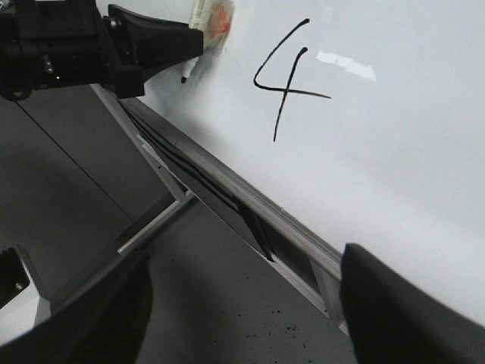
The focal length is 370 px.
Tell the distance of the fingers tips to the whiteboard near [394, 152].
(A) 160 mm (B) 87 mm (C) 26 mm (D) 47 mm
(A) 160 mm
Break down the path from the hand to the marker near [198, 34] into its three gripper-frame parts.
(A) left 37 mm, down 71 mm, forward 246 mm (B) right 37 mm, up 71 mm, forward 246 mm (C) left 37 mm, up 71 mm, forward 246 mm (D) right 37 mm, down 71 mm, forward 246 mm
(C) left 37 mm, up 71 mm, forward 246 mm
